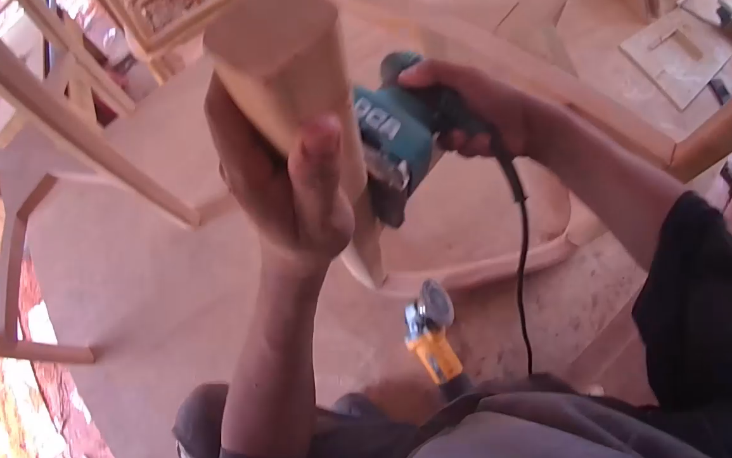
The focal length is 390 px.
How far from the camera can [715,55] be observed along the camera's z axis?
0.86 m

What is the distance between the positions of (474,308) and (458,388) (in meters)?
0.17

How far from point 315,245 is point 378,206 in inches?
5.45

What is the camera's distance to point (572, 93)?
0.42m

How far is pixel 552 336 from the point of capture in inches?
28.81

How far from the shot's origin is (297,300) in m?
0.25

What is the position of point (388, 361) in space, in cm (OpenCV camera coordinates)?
(4.0, 26.6, 75.3)

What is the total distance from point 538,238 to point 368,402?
0.50m

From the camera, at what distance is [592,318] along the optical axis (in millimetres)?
736

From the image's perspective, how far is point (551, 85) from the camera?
421 millimetres

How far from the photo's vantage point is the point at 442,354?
0.69m

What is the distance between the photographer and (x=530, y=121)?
0.30 meters

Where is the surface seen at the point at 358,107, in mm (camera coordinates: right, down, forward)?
(-7, -96, 300)

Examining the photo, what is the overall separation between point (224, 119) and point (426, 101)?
203 millimetres

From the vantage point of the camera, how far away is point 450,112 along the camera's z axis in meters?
0.32

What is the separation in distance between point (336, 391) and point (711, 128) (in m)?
0.77

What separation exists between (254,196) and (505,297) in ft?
2.31

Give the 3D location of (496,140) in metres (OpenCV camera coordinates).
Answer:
(0.111, -0.075, 0.314)
